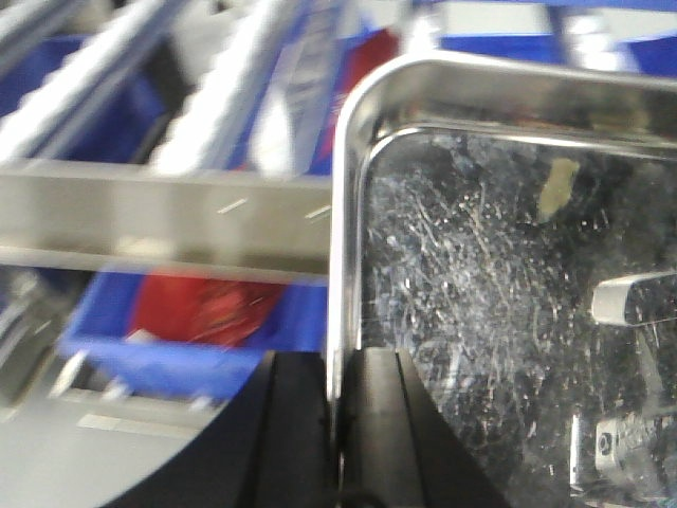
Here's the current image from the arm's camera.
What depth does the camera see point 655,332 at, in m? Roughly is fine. 0.18 m
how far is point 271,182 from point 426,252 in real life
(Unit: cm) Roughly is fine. 19 cm
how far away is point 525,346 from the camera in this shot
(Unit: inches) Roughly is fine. 6 in
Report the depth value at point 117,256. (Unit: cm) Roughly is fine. 41 cm
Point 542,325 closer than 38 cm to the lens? yes
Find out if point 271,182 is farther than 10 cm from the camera yes
